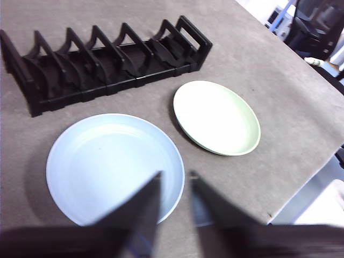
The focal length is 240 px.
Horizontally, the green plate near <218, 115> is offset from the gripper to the right.
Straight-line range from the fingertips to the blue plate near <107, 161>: 0.277 m.
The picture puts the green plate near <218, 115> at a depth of 0.544 m.
